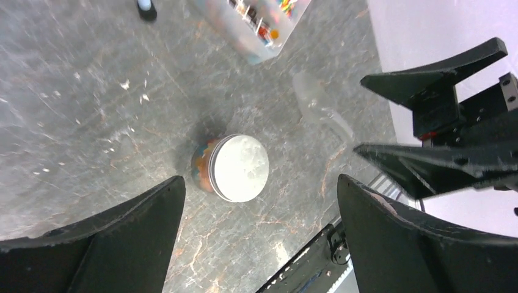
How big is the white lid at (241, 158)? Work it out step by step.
Actual size ~ 8.1 cm
Edge pixels: (241, 135), (241, 201)
Apparent size = 201 - 135 = 66 px
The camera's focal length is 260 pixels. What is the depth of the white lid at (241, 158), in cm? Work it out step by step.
Depth = focal length * actual size / apparent size = 260 * 8.1 / 66 = 31.9 cm
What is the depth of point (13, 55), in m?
0.24
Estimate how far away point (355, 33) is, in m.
0.60
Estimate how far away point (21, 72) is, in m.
0.25
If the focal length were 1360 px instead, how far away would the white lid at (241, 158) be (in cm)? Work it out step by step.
Depth = focal length * actual size / apparent size = 1360 * 8.1 / 66 = 166.9 cm
